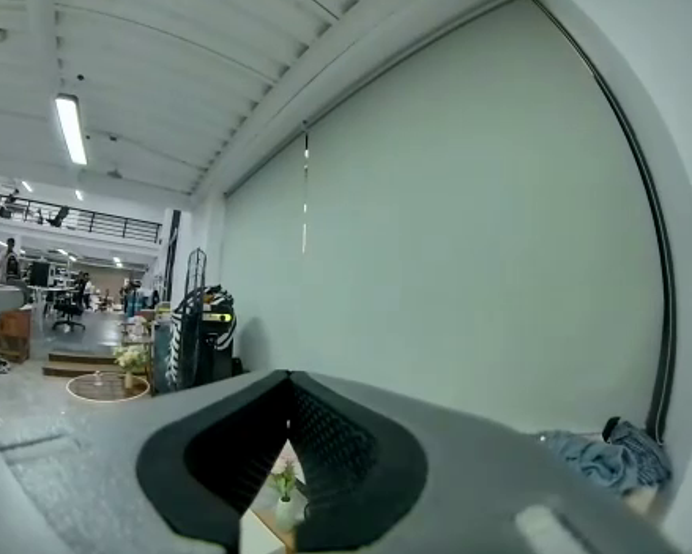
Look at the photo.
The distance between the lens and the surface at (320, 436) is 8.4 centimeters.
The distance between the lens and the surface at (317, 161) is 141.9 centimeters.
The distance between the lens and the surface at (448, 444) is 6.2 centimeters.
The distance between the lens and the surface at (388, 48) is 98.0 centimeters.
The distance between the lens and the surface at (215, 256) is 234.9 centimeters.
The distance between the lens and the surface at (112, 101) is 111.7 centimeters.
